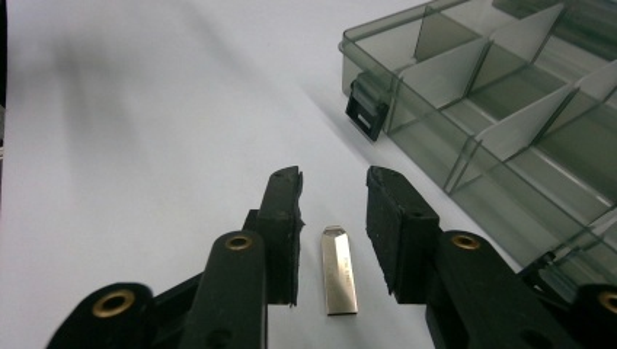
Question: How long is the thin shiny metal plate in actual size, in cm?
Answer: 3.8 centimetres

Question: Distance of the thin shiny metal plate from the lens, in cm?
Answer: 12.7 centimetres

